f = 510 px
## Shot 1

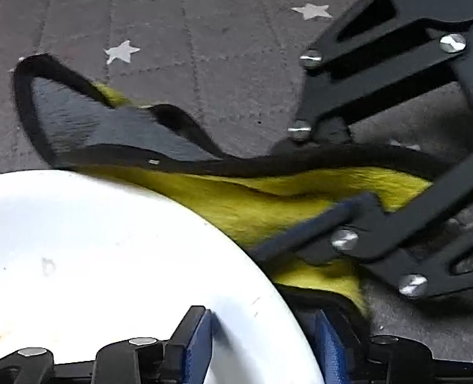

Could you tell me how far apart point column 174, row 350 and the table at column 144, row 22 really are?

10.6 inches

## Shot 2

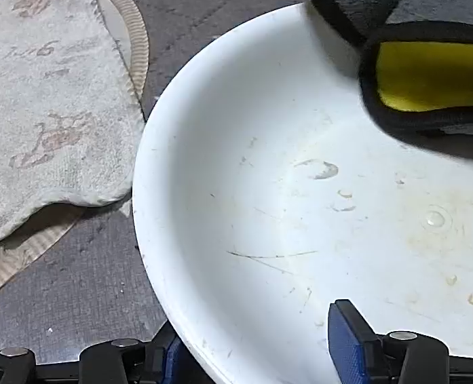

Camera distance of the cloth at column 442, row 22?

7.1 inches

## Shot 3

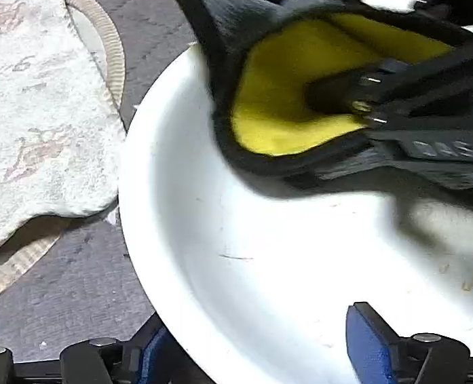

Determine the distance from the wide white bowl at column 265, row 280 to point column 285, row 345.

1.1 inches

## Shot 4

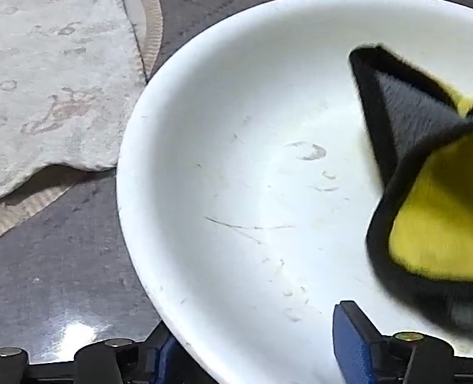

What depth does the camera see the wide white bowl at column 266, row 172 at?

8.2 inches

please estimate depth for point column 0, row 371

3.4 inches

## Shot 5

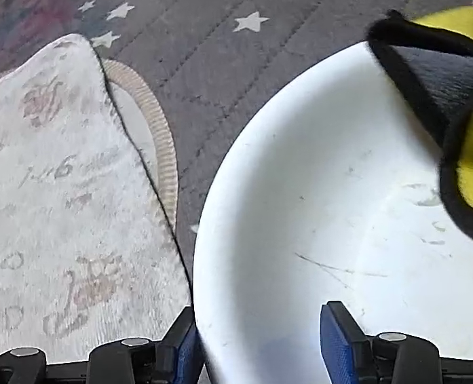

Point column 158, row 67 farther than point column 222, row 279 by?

5.9 inches

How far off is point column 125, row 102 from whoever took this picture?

11.4 inches

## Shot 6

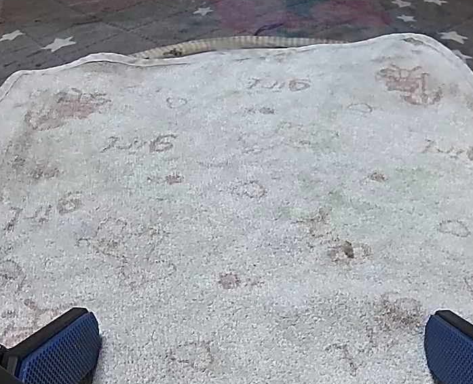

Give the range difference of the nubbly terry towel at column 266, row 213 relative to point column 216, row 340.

1.8 inches

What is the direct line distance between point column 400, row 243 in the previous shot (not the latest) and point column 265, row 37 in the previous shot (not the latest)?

6.6 inches

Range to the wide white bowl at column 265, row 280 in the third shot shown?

6.8 inches

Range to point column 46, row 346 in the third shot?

6.5 inches

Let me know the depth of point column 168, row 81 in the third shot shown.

7.7 inches

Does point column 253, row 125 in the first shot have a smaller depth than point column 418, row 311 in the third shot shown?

no

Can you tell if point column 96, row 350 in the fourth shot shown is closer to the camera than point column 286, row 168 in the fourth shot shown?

yes

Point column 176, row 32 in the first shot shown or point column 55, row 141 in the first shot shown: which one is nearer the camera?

point column 55, row 141 in the first shot shown

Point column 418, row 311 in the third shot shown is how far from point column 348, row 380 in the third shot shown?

1.5 inches

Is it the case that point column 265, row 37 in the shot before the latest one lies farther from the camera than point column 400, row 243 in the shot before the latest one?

yes

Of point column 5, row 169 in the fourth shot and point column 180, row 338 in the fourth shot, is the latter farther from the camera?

no

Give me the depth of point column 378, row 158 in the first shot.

6.2 inches

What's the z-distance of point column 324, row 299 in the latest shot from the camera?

6.4 inches

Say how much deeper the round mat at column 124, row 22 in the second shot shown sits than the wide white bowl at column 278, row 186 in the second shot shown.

3.7 inches

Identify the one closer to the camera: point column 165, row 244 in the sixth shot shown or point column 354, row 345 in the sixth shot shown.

point column 354, row 345 in the sixth shot shown

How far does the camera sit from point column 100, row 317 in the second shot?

6.9 inches

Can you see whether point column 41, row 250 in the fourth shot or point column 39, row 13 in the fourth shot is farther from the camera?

point column 39, row 13 in the fourth shot

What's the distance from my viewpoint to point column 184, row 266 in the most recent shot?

7.0 inches

